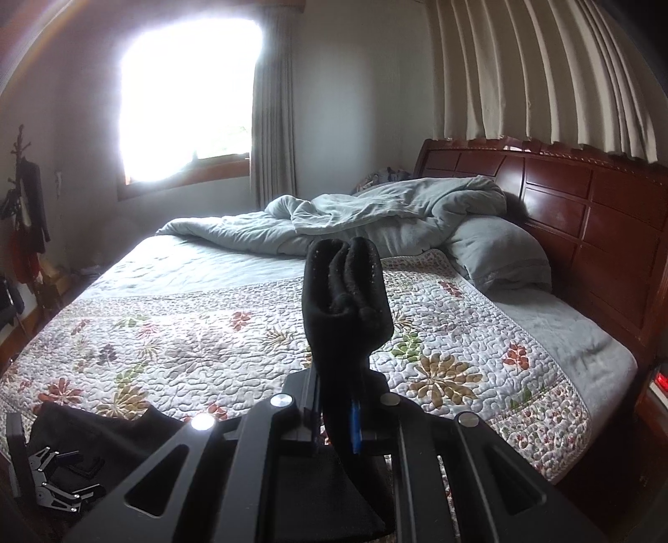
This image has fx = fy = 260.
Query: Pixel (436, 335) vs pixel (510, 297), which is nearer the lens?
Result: Pixel (436, 335).
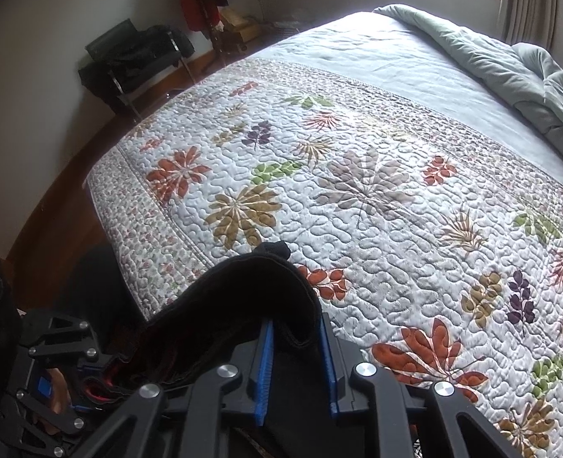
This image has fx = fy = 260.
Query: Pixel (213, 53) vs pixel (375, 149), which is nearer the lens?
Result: Pixel (375, 149).
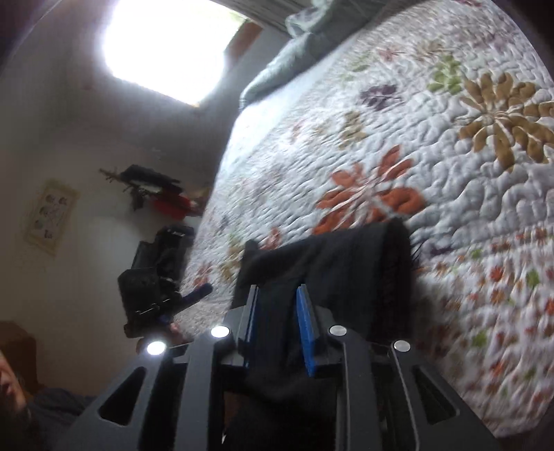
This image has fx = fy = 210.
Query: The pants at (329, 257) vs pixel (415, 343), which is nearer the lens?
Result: Pixel (415, 343).
